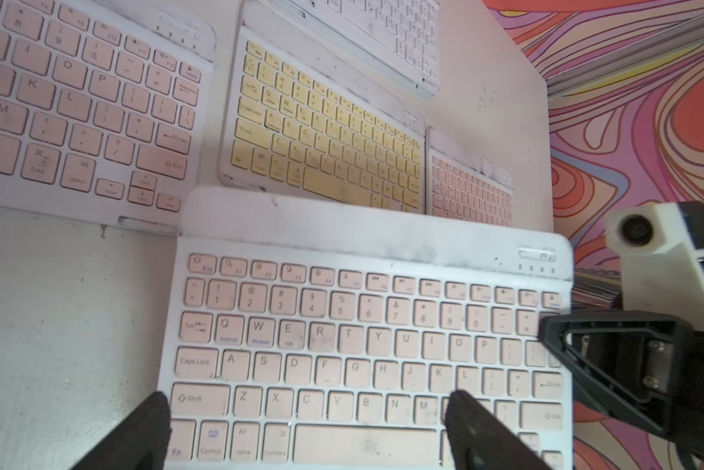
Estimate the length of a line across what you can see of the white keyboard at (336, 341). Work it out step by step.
Physical size ≈ 21.9 cm
Opposite edges: (164, 341), (539, 342)
Apparent size = sqrt((539 - 164)^2 + (342 - 341)^2) = 375 px
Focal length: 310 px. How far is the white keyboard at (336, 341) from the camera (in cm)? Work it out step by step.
Distance = focal length * physical size / apparent size = 310 * 21.9 / 375 = 18.1 cm
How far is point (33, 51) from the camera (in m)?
0.170
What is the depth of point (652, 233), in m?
0.215
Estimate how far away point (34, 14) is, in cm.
17.1
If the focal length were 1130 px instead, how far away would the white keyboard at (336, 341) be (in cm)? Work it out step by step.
Distance = focal length * physical size / apparent size = 1130 * 21.9 / 375 = 66.0 cm
